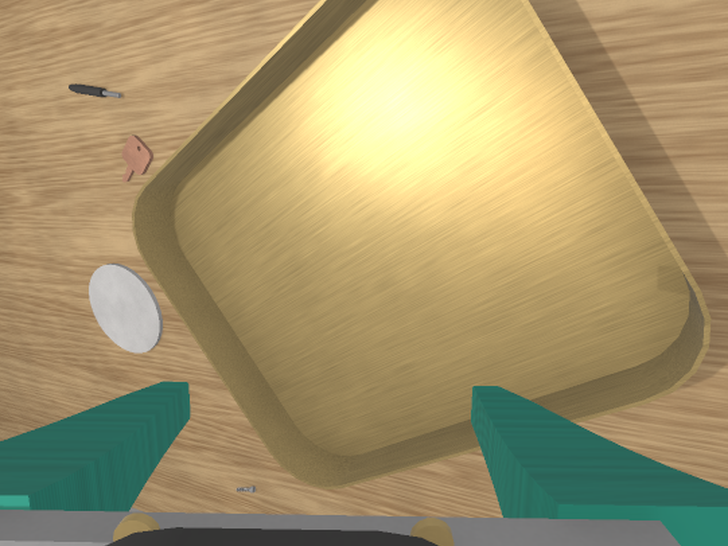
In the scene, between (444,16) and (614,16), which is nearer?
(614,16)

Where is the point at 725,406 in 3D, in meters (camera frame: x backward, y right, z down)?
(-0.267, 0.207, 0.076)

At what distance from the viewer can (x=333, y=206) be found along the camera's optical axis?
0.33 m

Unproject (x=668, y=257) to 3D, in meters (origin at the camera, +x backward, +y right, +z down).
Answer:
(-0.251, 0.165, -0.009)

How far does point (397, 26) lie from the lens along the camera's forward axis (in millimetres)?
269

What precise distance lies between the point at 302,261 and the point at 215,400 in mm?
189

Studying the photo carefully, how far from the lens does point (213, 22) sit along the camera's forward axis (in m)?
0.32

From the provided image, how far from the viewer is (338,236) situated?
33.2 cm

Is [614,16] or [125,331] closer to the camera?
[614,16]

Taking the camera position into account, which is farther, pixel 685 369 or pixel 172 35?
pixel 172 35

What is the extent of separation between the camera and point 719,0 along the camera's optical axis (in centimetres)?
21.0

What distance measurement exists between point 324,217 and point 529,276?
144 mm

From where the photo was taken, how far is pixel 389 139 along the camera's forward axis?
293 millimetres

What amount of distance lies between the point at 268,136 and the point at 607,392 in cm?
27.3

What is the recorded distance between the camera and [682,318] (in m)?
0.26

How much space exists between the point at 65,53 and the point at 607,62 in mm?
411

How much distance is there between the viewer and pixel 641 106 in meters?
0.24
